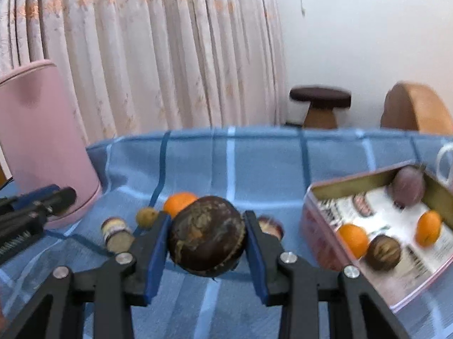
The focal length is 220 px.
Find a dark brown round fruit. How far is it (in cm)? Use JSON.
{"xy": [207, 238], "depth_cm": 9.5}
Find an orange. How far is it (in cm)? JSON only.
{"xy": [177, 201], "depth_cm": 23.2}
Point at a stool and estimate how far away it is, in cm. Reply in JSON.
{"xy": [320, 101], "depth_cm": 167.7}
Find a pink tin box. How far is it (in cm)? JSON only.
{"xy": [314, 231], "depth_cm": 17.8}
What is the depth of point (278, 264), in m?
0.074
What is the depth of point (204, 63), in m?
1.352
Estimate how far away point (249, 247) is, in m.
0.096
